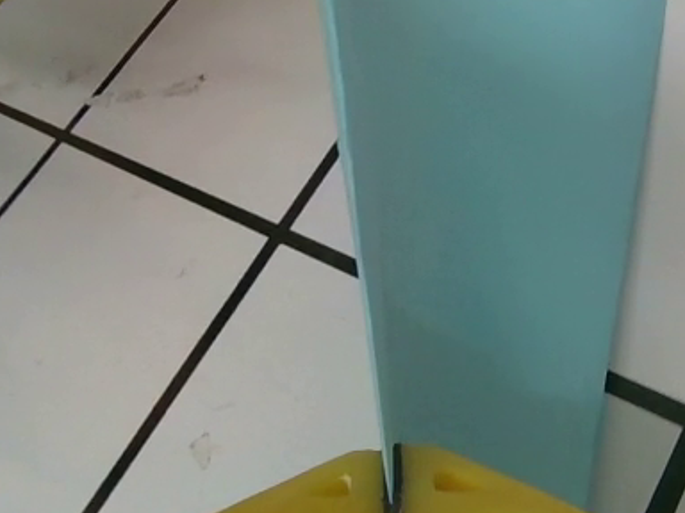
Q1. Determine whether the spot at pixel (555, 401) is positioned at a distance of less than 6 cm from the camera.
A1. no

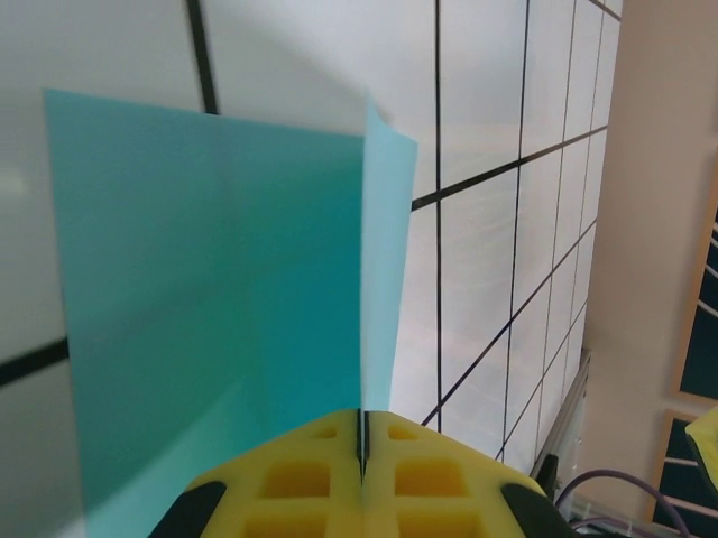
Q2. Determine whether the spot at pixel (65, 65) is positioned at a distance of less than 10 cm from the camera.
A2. yes

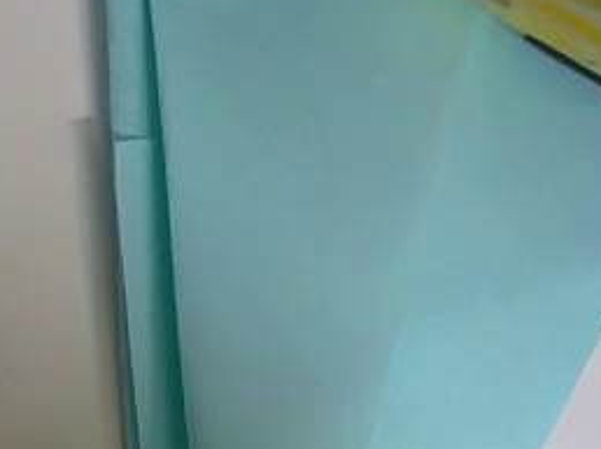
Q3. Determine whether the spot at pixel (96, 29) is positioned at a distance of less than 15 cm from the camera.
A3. yes

